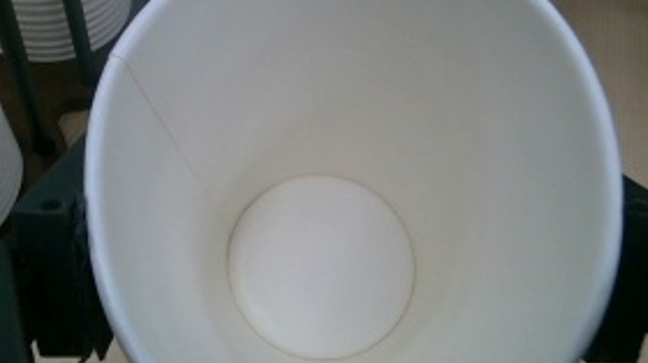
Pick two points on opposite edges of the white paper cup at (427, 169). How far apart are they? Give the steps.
Physical span ~ 6.5 cm
Edge pixels: (86, 169), (619, 169)
Span in the image = 619 - 86 = 533 px
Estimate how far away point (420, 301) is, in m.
0.097
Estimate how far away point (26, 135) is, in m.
0.199
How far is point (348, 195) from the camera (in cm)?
11.2
